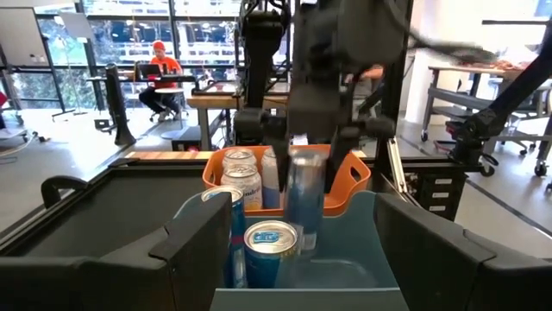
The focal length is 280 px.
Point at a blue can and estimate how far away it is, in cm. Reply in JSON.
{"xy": [271, 236], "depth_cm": 27.7}
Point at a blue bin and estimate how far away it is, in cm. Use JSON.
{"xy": [343, 277], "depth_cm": 40.3}
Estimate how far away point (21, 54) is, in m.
3.88
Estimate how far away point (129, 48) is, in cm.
403.8
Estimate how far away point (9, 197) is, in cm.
241.9
